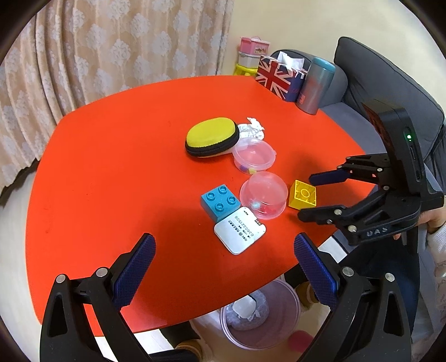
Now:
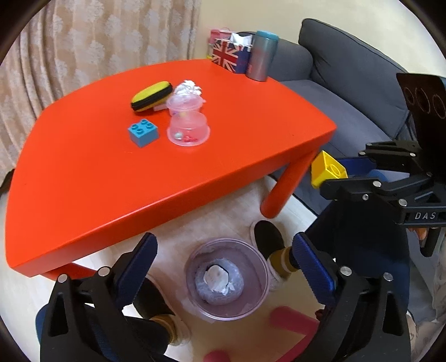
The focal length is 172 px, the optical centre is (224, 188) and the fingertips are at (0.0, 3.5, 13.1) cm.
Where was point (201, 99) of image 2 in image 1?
[270, 149]
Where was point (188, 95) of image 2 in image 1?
[254, 142]
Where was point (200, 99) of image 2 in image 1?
[270, 149]
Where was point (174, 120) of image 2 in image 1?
[249, 184]
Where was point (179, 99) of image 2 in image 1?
[247, 147]
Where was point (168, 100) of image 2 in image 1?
[236, 148]
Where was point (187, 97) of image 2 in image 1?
[255, 146]
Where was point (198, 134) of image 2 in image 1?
[276, 205]
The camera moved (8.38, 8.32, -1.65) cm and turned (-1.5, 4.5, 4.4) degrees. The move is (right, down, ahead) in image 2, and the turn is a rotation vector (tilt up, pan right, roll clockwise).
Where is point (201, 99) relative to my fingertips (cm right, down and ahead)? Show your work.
In image 1: (270, 149)
Lens distortion: too large to triangulate
Depth ≈ 25.4 cm
Right of the camera ≈ -3.8 cm
Down from the camera ≈ -14.8 cm
From the fingertips = (right, down, depth) - fingertips = (-3.8, -14.8, 25.4) - (0.0, 3.5, 13.1) = (-3.8, -18.3, 12.3) cm
Between the fingers? no
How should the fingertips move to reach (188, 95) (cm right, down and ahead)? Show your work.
In image 1: (254, 142)
Lens distortion: too large to triangulate
Depth ≈ 25.9 cm
Right of the camera ≈ -6.3 cm
Down from the camera ≈ -16.0 cm
From the fingertips = (right, down, depth) - fingertips = (-6.3, -16.0, 25.9) - (0.0, 3.5, 13.1) = (-6.3, -19.5, 12.8) cm
Between the fingers? no
